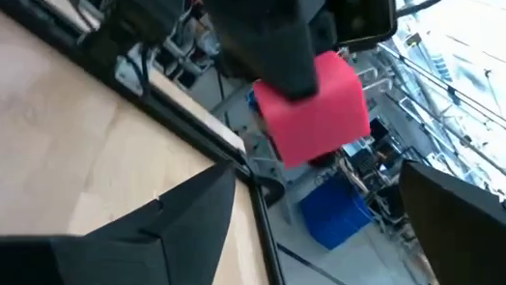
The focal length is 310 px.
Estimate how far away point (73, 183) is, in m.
0.313
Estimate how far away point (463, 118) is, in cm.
464.5
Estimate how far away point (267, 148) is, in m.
3.498
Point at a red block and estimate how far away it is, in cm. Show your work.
Location: (318, 123)
Edge pixels: (268, 127), (362, 87)
Apparent span = √((362 - 268)² + (127 - 87)²) = 102 px
Actual span ≈ 3.9 cm
Distance from the camera = focal length × actual span / apparent span = 310 × 3.9 / 102 = 11.9 cm
